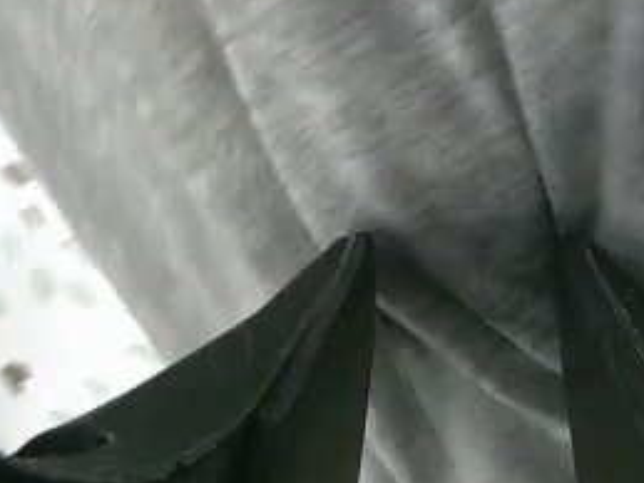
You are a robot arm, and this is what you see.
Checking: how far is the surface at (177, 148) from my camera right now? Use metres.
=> 0.183 m.
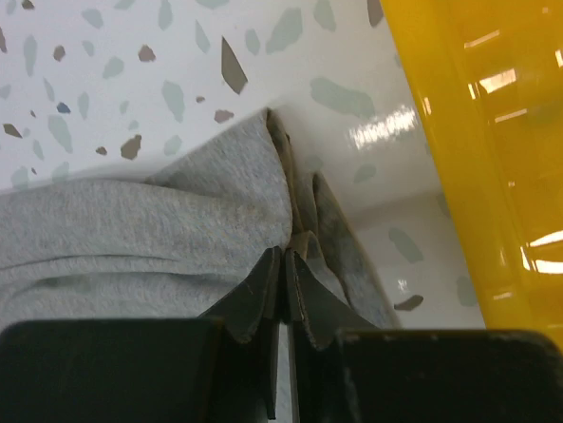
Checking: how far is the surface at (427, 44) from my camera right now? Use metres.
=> 0.093 m.
